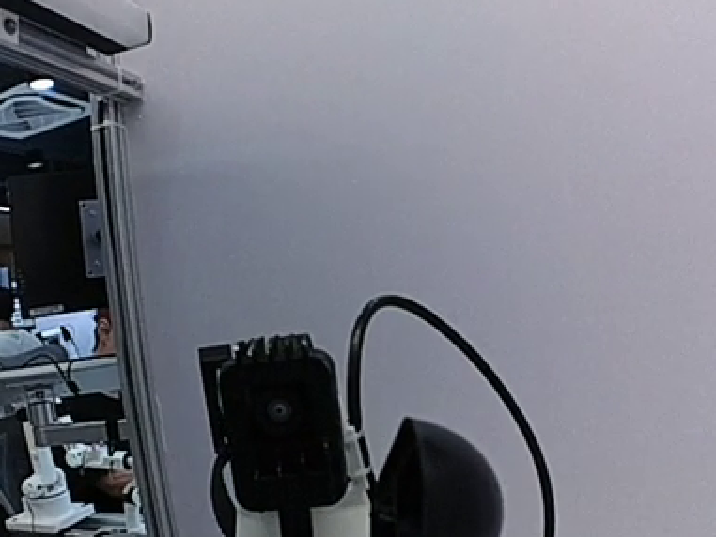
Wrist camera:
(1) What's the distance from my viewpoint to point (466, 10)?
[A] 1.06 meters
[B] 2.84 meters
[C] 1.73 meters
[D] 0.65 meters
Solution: D
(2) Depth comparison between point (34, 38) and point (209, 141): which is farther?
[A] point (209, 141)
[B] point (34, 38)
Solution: A
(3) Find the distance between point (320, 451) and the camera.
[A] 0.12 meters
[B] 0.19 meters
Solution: B
